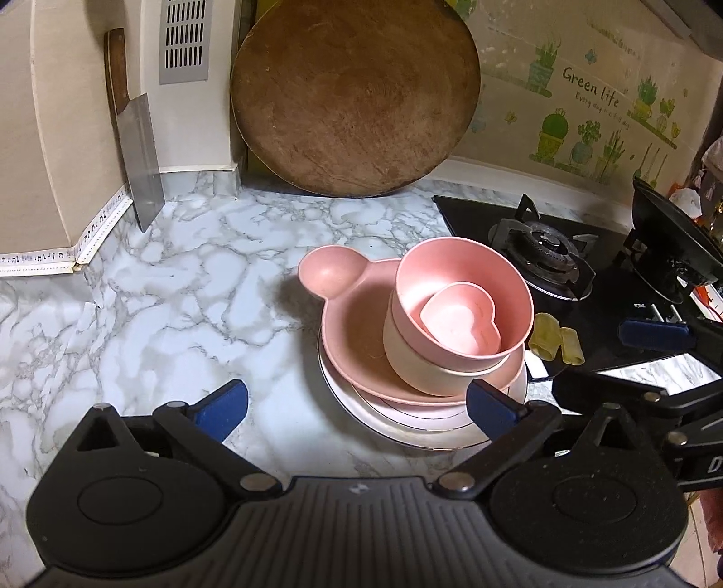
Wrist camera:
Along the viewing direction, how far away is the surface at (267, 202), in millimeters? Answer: The depth is 507 mm.
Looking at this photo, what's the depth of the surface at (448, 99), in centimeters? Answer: Depth: 44.9 cm.
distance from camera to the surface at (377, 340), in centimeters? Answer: Around 30.1 cm.
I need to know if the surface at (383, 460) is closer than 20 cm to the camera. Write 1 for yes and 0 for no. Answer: 0
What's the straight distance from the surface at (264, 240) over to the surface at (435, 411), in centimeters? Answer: My estimate is 30.6 cm.
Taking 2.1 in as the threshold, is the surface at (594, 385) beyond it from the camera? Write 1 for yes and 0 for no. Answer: 1
